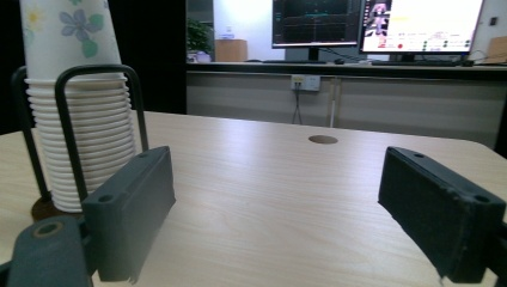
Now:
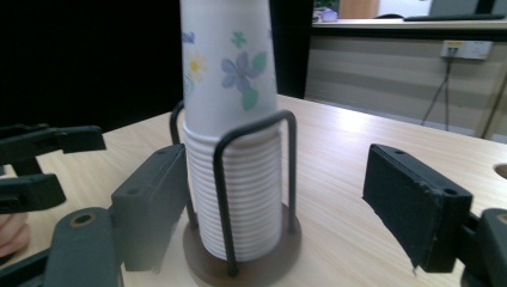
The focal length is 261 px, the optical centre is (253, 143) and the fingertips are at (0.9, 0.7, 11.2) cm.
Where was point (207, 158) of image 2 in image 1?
[50, 101]
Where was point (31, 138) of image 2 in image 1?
out of view
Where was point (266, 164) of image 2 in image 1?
[112, 109]
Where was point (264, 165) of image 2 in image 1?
[111, 110]
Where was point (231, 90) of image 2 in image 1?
[70, 38]
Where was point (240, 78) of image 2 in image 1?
[79, 29]
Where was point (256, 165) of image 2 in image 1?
[102, 108]
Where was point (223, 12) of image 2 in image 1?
out of view
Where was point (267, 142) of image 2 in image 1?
[111, 90]
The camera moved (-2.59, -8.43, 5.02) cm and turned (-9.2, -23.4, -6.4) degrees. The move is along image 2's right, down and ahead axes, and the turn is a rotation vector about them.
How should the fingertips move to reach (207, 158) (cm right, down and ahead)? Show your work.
Match in image 1: (50, 101)
Lens distortion: small
Corrected for the turn = (50, 101) rotated by (9.2, 23.4, 6.4) degrees = (188, 54)
Disparity in y = 54 - 158 = -104 px
Pixels from centre = 54 - 143 = -89 px
Depth = (focal length * move down - pixels from centre * move ahead) / disparity = (261 * (-8.43) - (-89) * 5.02) / (-104) = (-2200.23 - (-446.78)) / (-104) = -1753.45 / (-104) = 16.9 cm
Right of the camera = (x - centre x) * depth / focal length = (207 - 253) * 16.9 / 261 = -3.0 cm
Down from the camera = (y - centre y) * depth / focal length = (158 - 143) * 16.9 / 261 = 1.0 cm
Offset = (right, down, depth) - fingertips = (-3.0, 1.0, 16.9) - (0.9, 0.7, 11.2) = (-3.9, 0.3, 5.7) cm
Is that point where the fingertips would close? no
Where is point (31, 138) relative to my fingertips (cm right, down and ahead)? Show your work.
Match in image 1: out of view, so can't triangulate
Depth ~ 22.1 cm
Right of the camera ~ -19.0 cm
Down from the camera ~ -0.4 cm
Offset = (right, down, depth) - fingertips = (-19.0, -0.4, 22.1) - (0.9, 0.7, 11.2) = (-19.9, -1.1, 10.9) cm
Is that point where the fingertips would close? no
